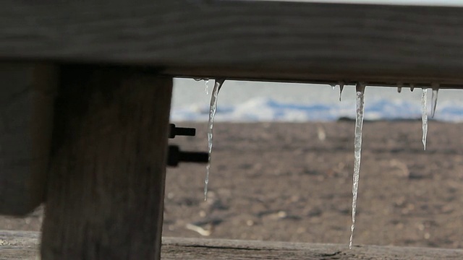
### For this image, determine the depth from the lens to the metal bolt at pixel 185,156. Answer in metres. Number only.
0.795

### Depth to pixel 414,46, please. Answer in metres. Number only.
0.522

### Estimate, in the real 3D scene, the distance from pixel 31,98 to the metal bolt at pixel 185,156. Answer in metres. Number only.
0.260

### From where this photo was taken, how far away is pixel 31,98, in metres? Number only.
0.548

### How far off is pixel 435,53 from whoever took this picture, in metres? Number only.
0.522

